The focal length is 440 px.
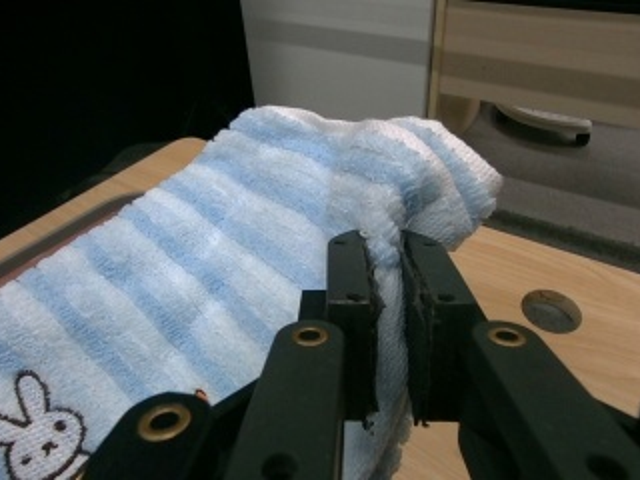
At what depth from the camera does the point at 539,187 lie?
146.0 cm

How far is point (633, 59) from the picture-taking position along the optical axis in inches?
41.49

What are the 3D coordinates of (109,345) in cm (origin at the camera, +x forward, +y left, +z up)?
(10.8, 5.1, -2.5)

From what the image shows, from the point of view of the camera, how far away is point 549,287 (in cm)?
38.7

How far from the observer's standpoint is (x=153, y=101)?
61.39 inches

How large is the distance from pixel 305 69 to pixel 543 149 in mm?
960

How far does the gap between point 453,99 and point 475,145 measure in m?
0.267

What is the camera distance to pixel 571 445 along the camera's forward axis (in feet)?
0.151

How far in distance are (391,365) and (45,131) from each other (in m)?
1.513

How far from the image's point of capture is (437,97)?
1386 mm

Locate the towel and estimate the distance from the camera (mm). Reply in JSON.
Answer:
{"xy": [389, 263], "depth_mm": 99}

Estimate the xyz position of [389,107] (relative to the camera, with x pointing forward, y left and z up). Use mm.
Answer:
(1472, -237, 454)

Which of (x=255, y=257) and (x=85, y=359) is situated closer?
(x=85, y=359)

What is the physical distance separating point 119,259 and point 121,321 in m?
0.024

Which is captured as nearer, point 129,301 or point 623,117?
point 129,301

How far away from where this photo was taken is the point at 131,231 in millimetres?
140

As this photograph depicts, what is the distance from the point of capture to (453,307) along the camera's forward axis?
74 millimetres

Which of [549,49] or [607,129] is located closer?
[549,49]
